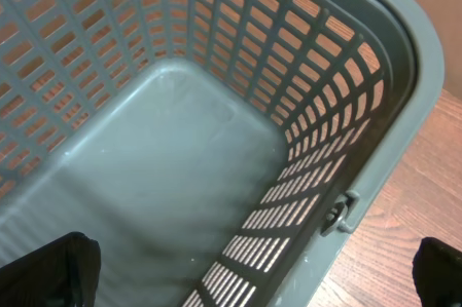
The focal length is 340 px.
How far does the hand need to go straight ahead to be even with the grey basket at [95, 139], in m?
0.31

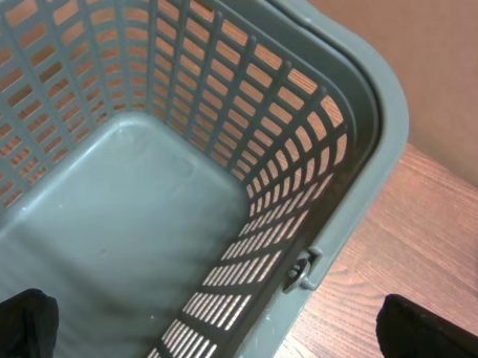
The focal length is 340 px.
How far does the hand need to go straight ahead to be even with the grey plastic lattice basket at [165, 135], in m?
0.39

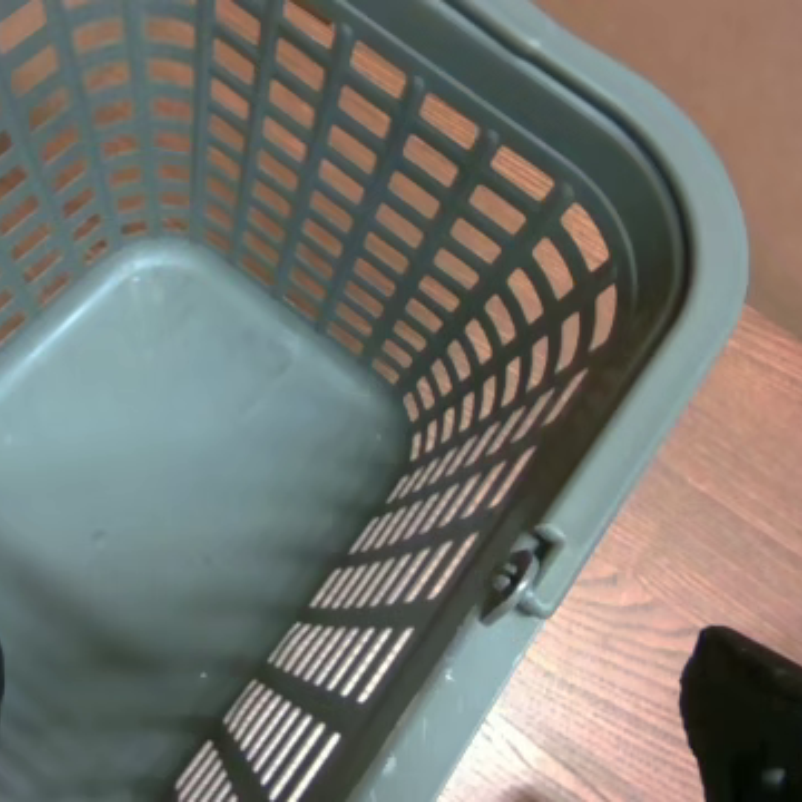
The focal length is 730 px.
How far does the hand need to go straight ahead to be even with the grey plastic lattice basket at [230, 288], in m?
0.39

